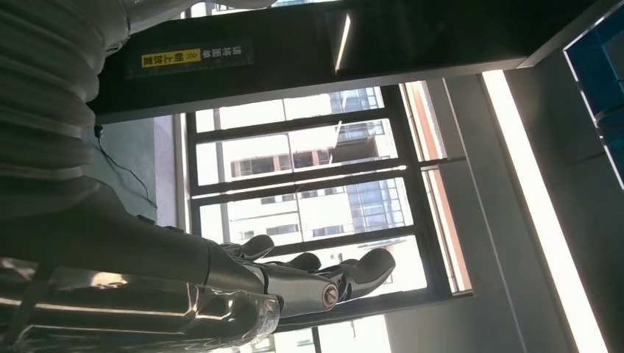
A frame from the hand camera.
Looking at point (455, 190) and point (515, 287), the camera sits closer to point (515, 287).
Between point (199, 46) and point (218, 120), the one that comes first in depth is point (199, 46).
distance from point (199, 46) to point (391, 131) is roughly 291cm
